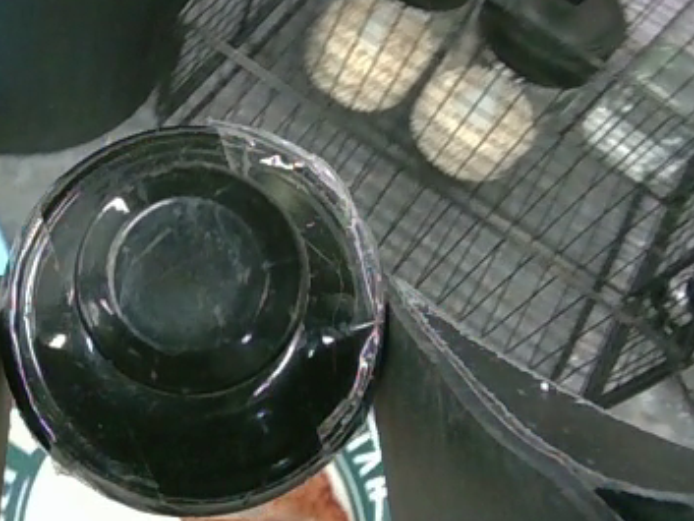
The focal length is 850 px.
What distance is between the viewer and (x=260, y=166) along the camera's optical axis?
0.125 m

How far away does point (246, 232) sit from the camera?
0.120 metres

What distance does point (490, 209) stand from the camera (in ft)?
1.662

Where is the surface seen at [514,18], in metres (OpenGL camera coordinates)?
(0.072, 0.107, -0.384)

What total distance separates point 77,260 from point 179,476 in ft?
0.109

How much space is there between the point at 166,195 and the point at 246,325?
22mm

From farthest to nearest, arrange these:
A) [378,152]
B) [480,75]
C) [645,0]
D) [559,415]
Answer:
1. [378,152]
2. [645,0]
3. [480,75]
4. [559,415]

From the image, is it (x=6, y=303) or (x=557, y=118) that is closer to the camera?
(x=6, y=303)

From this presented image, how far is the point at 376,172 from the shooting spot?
1.638 feet

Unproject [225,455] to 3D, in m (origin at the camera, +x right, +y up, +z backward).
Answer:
(-0.017, -0.027, -0.119)

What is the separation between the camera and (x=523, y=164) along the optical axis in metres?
0.529

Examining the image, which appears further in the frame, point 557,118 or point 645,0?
point 557,118

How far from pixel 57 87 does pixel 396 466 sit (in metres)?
0.325

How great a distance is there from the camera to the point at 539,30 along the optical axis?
377 millimetres

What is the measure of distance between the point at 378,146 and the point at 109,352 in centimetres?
39.5

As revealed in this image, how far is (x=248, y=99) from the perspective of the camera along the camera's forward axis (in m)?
0.493

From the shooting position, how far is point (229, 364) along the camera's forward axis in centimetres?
11.7

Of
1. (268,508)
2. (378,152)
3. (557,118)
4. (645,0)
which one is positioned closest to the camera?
(268,508)

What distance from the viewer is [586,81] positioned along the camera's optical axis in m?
0.396

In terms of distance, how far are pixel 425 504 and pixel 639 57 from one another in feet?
1.309

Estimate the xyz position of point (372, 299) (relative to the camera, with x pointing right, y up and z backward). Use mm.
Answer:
(3, -5, -126)

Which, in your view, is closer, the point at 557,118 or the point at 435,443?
the point at 435,443

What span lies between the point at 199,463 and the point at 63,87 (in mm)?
315
